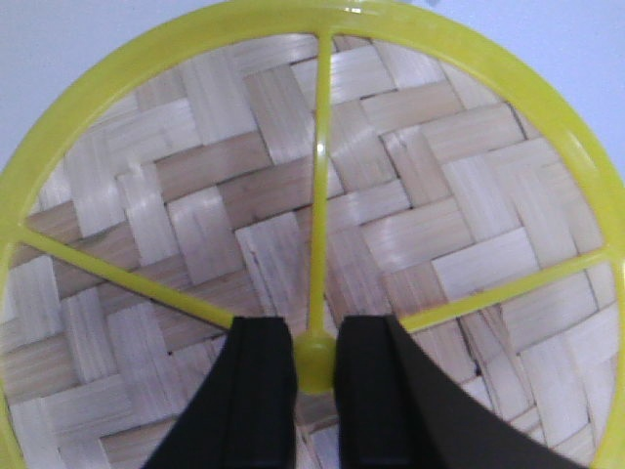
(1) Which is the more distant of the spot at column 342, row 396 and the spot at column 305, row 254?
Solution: the spot at column 305, row 254
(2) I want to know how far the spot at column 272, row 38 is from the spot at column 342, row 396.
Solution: roughly 10.5 centimetres
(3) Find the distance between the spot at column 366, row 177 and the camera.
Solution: roughly 14.3 centimetres
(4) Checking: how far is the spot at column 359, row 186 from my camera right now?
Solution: roughly 14.2 centimetres
